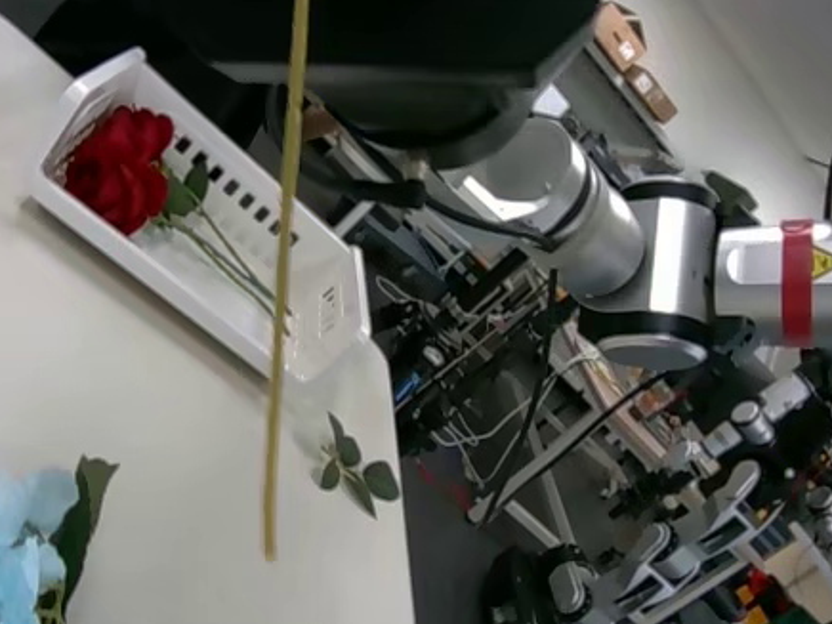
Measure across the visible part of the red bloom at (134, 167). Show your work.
Actual size ≈ 9.3 cm
Edge pixels: (92, 134), (167, 193)
Apparent size = √((167 - 92)² + (193 - 134)²) = 95 px
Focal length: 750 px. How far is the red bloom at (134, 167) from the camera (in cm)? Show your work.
Distance from the camera = focal length · actual size / apparent size = 750 · 9.3 / 95 = 73.4 cm
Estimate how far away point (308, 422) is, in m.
0.825
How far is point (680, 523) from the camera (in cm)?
239.4
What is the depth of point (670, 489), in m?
2.321
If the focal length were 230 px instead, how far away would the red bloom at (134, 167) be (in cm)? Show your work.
Distance from the camera = focal length · actual size / apparent size = 230 · 9.3 / 95 = 22.5 cm
